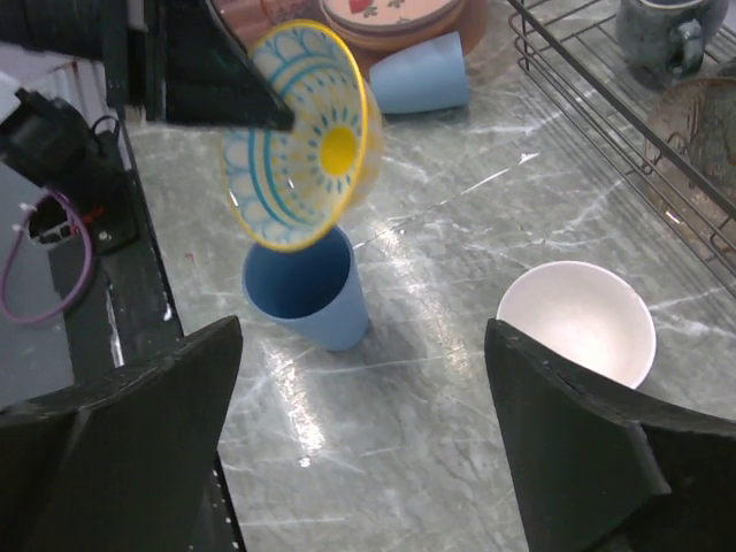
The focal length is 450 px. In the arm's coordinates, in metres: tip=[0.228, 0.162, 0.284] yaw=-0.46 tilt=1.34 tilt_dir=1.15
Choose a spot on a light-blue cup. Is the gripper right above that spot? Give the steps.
Light-blue cup: pixel (422, 77)
Where the gripper would land: (426, 433)
Error right in the picture ≈ 0.016 m
Error up in the picture ≈ 0.358 m
Picture right, in the arm's axes = (cos(yaw), sin(yaw)) = (cos(-0.46), sin(-0.46)) = (0.896, -0.444)
Picture up, in the arm's axes = (-sin(yaw), cos(yaw)) = (0.444, 0.896)
Move = error right × picture right + error up × picture up = 0.016 × (0.896, -0.444) + 0.358 × (0.444, 0.896) = (0.173, 0.314) m
Goal = tip + move = (0.228, 0.162) + (0.173, 0.314) = (0.401, 0.476) m
Length of the move = √(0.173² + 0.314²) = 0.359 m
Lined up (within 0.02 m)? 0.359 ≥ 0.02, so no
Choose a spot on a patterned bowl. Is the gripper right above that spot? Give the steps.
Patterned bowl: pixel (292, 181)
Where the gripper would land: (426, 433)
Error right in the picture ≈ -0.069 m
Error up in the picture ≈ 0.140 m
Picture right, in the arm's axes = (cos(yaw), sin(yaw)) = (cos(-0.46), sin(-0.46)) = (0.896, -0.444)
Picture up, in the arm's axes = (-sin(yaw), cos(yaw)) = (0.444, 0.896)
Move = error right × picture right + error up × picture up = -0.069 × (0.896, -0.444) + 0.140 × (0.444, 0.896) = (0.000, 0.156) m
Goal = tip + move = (0.228, 0.162) + (0.000, 0.156) = (0.228, 0.318) m
Length of the move = √(0.000² + 0.156²) = 0.156 m
Lined up (within 0.02 m)? 0.156 ≥ 0.02, so no
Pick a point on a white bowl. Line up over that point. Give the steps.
White bowl: pixel (576, 307)
Where the gripper would land: (426, 433)
Error right in the picture ≈ 0.135 m
Error up in the picture ≈ 0.096 m
Picture right, in the arm's axes = (cos(yaw), sin(yaw)) = (cos(-0.46), sin(-0.46)) = (0.896, -0.444)
Picture up, in the arm's axes = (-sin(yaw), cos(yaw)) = (0.444, 0.896)
Move = error right × picture right + error up × picture up = 0.135 × (0.896, -0.444) + 0.096 × (0.444, 0.896) = (0.164, 0.026) m
Goal = tip + move = (0.228, 0.162) + (0.164, 0.026) = (0.392, 0.188) m
Length of the move = √(0.164² + 0.026²) = 0.166 m
Lined up already (within 0.02 m)? 0.166 ≥ 0.02, so no
